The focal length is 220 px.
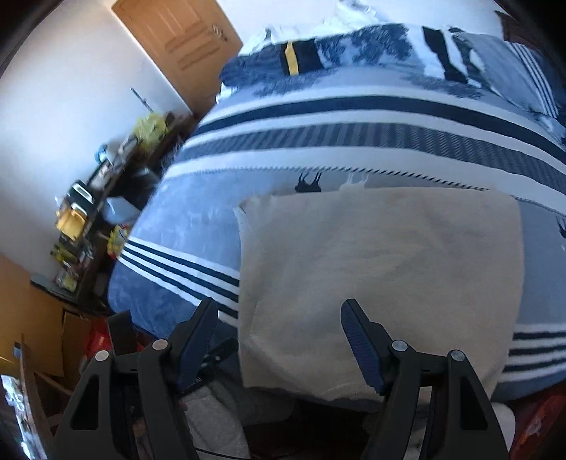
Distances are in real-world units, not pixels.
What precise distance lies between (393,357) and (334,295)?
0.623 feet

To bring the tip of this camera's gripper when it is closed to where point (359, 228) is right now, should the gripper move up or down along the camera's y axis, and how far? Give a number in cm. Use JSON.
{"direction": "up", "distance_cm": 5.8}

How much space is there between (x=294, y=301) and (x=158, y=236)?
0.41 meters

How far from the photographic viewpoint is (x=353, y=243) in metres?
0.27

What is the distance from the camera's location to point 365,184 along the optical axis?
339 millimetres

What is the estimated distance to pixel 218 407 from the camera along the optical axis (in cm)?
26.0

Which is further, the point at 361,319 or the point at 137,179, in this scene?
the point at 137,179

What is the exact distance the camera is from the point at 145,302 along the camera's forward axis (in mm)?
407

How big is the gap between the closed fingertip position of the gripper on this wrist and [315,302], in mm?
145

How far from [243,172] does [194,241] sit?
193 millimetres

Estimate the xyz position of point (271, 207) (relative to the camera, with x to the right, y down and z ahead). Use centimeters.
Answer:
(-1.2, -5.8, 34.5)

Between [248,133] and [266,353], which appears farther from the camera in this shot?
[248,133]

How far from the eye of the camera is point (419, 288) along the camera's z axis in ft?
0.76

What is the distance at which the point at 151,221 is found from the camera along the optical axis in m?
0.55

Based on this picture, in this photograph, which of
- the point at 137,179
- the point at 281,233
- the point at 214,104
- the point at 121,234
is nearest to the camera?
the point at 281,233

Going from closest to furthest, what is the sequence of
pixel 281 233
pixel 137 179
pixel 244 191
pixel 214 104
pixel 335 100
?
pixel 281 233, pixel 244 191, pixel 335 100, pixel 137 179, pixel 214 104

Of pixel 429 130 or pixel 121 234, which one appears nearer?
pixel 429 130

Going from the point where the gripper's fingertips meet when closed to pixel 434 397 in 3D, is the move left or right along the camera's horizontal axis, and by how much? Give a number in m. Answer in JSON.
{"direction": "right", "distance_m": 0.063}

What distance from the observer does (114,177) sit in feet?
3.55

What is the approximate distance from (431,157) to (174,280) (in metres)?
0.57

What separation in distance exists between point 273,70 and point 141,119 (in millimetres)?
1092

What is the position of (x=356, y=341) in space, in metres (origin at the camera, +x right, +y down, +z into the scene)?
(0.037, 0.046, 0.092)

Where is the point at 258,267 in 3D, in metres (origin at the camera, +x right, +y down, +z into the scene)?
(-0.029, 0.033, 0.306)

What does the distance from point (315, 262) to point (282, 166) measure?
0.832 feet

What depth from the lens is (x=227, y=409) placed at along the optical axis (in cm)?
27.0

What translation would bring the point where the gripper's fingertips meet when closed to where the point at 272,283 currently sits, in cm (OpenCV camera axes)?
(-0.9, 1.6, 16.1)

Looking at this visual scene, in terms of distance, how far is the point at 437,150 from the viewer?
1.045 ft
